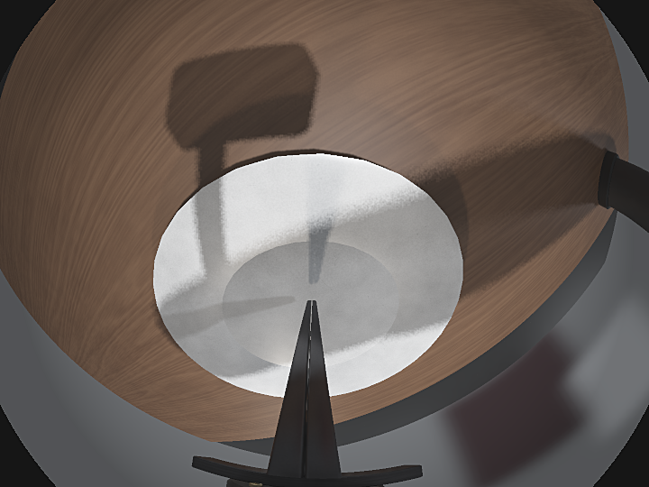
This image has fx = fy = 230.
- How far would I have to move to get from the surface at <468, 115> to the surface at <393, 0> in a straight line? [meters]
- approx 0.083 meters
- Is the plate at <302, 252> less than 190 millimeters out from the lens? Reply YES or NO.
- YES
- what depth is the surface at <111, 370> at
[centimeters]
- Estimated at 19.6 centimeters.
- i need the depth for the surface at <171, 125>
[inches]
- 3.6 inches or so.
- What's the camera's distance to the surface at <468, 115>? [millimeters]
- Roughly 103 millimeters from the viewpoint.
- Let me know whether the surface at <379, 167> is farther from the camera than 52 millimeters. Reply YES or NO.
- YES
